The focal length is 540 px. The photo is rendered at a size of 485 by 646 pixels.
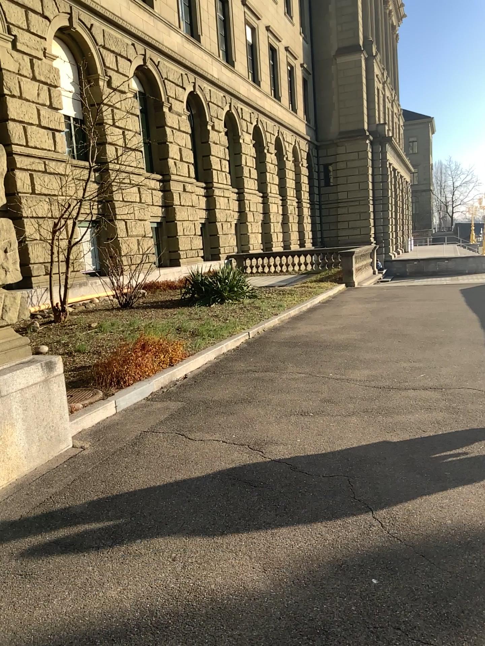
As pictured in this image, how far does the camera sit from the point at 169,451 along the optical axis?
3783 millimetres

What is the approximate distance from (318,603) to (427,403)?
2642 mm

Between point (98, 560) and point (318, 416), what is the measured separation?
7.46 feet

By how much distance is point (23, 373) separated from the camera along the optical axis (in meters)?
3.56

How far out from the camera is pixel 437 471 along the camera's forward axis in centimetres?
330

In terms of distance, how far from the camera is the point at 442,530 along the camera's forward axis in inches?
106

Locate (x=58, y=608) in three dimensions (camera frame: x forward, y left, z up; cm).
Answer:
(224, 76, -122)

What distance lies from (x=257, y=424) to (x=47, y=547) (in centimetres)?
196

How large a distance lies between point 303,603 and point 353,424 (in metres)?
2.09

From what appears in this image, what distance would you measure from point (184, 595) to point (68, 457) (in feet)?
5.90

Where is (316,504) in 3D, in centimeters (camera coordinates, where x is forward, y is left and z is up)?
(297, -41, -105)

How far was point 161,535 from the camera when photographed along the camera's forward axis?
2734 millimetres

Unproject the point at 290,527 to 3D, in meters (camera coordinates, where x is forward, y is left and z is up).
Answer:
(2.75, -0.25, -1.09)

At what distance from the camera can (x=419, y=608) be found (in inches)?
85.0

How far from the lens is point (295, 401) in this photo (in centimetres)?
478

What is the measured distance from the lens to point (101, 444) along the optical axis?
13.0 ft

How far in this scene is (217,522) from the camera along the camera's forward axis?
2.82m
